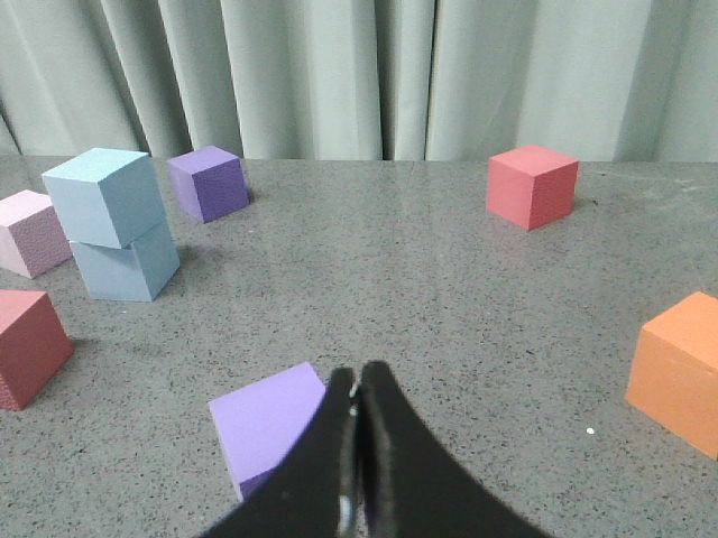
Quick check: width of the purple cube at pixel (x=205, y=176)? 78 mm
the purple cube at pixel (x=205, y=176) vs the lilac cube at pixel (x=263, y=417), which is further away The purple cube
